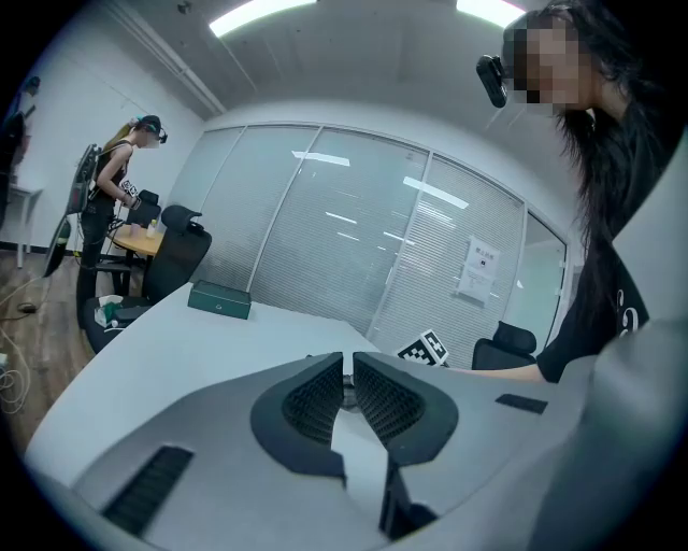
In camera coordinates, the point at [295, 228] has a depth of 1.235 m.
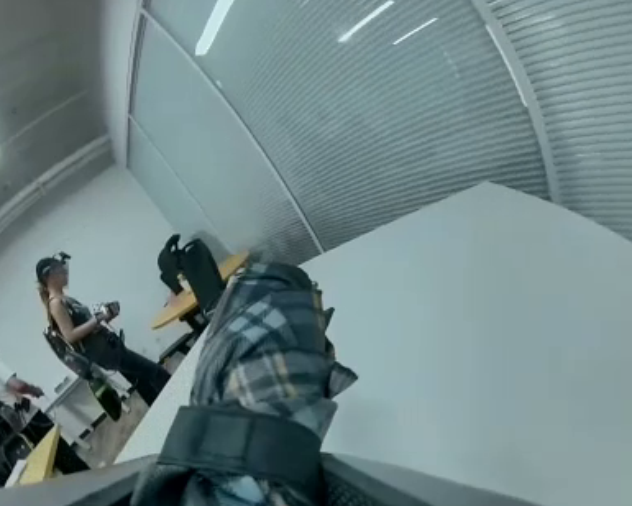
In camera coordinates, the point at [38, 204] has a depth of 1.675 m.
